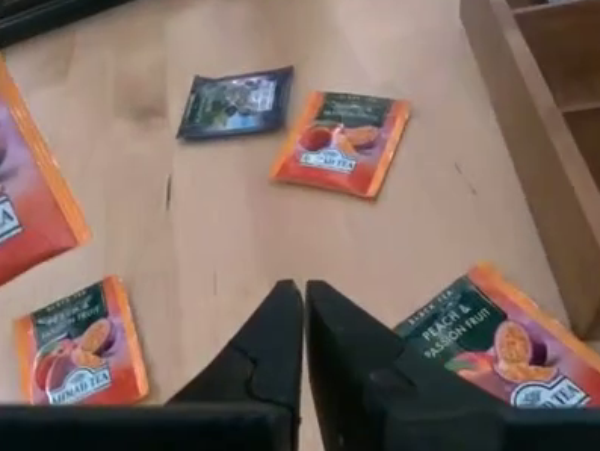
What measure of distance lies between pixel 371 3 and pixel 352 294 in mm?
254

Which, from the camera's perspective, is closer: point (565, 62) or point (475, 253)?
point (475, 253)

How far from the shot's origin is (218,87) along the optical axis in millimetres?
356

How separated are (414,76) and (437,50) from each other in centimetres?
2.9

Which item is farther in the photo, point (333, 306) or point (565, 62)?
point (565, 62)

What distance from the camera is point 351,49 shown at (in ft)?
1.18

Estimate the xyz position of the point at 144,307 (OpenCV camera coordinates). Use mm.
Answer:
(-84, 44, 257)

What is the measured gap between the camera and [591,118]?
0.22 metres

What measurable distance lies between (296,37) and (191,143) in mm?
124

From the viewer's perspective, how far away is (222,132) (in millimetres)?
326

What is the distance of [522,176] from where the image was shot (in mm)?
257

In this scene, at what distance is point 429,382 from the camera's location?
6.7 cm

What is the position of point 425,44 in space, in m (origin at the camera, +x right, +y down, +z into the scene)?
(0.084, -0.122, 0.344)

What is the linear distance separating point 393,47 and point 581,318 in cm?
22.0

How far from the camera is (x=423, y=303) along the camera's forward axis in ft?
0.76

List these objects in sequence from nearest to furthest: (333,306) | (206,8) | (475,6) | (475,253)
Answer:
1. (333,306)
2. (475,253)
3. (475,6)
4. (206,8)

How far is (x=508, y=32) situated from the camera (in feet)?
0.85

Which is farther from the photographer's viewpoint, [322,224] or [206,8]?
[206,8]

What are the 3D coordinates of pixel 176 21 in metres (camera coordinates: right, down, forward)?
(-0.113, -0.185, 0.437)

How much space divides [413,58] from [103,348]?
0.27 m

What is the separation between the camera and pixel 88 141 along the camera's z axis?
0.36 m

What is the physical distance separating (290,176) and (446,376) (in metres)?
0.23

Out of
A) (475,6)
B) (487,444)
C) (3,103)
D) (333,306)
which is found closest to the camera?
(487,444)
